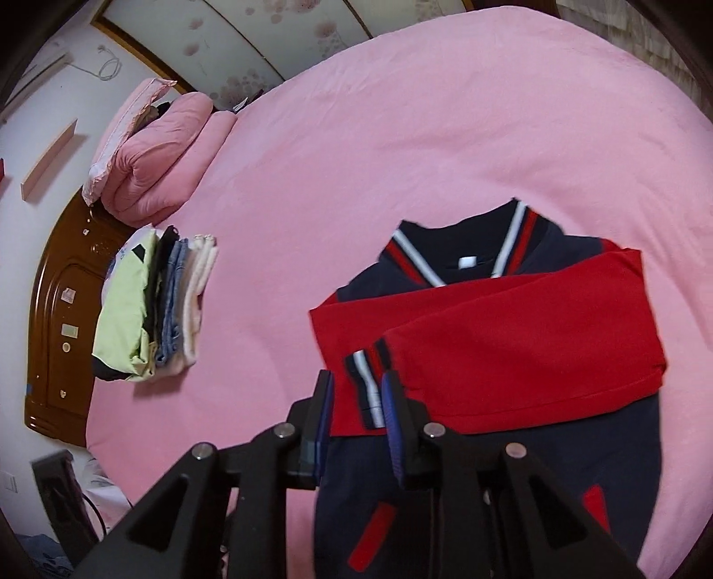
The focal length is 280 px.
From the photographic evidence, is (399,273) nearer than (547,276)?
No

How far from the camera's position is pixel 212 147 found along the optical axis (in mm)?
960

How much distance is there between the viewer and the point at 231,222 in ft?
1.679

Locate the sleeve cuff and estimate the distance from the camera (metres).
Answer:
[370,383], 0.216 metres

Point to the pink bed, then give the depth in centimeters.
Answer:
[401,134], 34.7 centimeters

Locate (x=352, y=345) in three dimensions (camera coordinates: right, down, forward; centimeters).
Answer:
(-0.4, 3.3, 23.8)

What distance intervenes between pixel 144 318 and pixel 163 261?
0.117 m

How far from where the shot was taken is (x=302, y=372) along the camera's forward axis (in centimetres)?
27.4

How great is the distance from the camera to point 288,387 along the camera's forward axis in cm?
27.6

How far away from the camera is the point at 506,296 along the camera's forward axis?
18.2cm

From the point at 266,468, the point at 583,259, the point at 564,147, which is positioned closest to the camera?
the point at 266,468

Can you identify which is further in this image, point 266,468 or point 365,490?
point 365,490

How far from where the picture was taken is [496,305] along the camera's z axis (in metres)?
0.184

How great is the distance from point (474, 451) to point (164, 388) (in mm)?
556

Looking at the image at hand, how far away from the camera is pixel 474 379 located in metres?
0.177

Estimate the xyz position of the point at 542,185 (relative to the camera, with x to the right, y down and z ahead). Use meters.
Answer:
(0.189, -0.125, 0.212)

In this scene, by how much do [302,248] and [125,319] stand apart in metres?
0.391

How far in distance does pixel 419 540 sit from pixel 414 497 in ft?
0.131

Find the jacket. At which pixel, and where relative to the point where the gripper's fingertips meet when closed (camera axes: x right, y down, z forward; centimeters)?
[490, 356], offset (9.4, -0.2, 4.6)

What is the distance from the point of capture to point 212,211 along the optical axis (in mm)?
618
